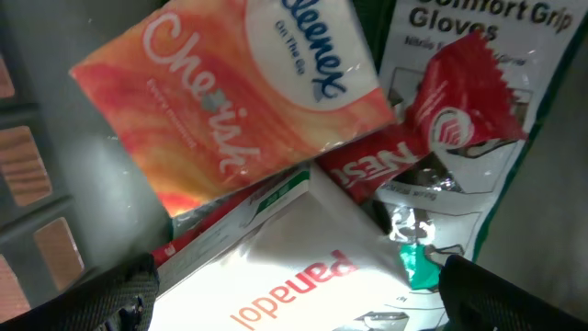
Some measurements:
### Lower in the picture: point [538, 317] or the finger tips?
point [538, 317]

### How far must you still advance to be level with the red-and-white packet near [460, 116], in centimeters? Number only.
2.2

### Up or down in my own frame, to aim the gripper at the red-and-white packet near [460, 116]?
up

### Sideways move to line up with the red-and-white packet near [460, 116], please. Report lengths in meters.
right: 0.054

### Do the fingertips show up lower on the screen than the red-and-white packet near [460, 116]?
yes

